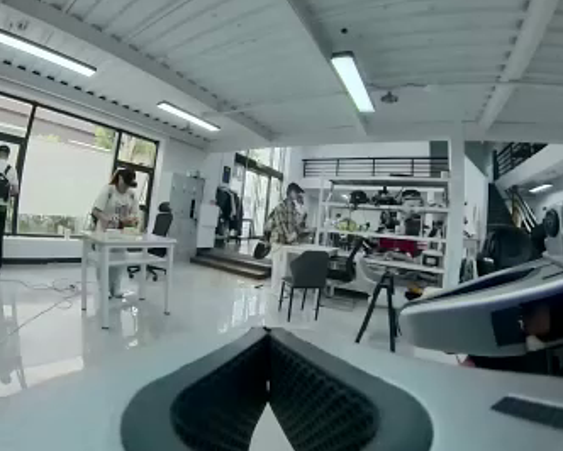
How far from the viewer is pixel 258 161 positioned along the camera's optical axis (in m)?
5.68

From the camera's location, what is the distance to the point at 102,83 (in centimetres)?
304.1

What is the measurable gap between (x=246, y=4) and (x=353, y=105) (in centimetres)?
198.7

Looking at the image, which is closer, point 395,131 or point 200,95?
point 200,95

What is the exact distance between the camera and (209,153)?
5.75m

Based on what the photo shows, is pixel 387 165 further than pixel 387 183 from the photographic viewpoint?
Yes

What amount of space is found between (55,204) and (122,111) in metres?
2.08

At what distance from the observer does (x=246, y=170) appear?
5755 mm

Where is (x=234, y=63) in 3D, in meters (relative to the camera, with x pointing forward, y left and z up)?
(2.656, 0.537, 1.918)

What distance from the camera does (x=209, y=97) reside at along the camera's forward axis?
344.0 centimetres

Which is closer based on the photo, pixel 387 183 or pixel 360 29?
pixel 360 29

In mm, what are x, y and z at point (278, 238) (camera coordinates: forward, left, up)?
(3620, 35, -181)

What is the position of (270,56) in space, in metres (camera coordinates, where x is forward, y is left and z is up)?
(2.483, 0.103, 1.862)

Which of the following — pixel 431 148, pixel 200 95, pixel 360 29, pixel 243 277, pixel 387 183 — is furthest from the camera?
pixel 431 148

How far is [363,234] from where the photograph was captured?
3.76 m

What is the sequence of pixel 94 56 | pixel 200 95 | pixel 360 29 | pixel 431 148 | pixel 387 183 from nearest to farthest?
1. pixel 360 29
2. pixel 94 56
3. pixel 200 95
4. pixel 387 183
5. pixel 431 148

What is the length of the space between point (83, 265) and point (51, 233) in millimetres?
2427

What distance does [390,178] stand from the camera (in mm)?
3656

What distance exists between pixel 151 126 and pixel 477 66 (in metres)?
5.34

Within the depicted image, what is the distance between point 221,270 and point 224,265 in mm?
124

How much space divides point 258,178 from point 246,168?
37.5 cm

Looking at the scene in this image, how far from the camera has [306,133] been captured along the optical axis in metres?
4.83

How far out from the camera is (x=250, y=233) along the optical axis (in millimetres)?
5975
